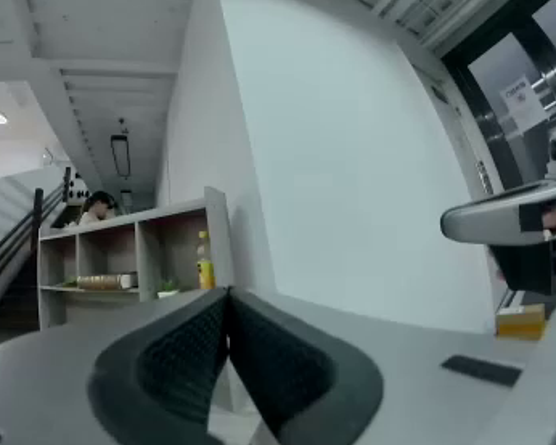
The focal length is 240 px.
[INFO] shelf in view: 1
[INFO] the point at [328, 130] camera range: 84.4 cm
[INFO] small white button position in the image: not in the image
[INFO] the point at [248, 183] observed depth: 70.6 cm
